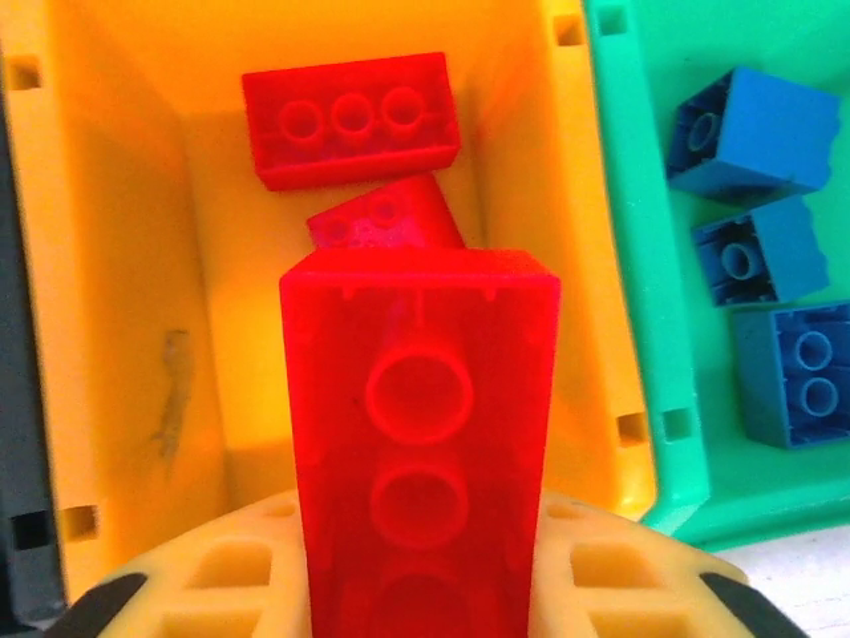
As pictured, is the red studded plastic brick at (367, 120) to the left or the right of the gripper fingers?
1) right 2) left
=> 2
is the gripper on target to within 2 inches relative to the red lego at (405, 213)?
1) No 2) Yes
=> 2
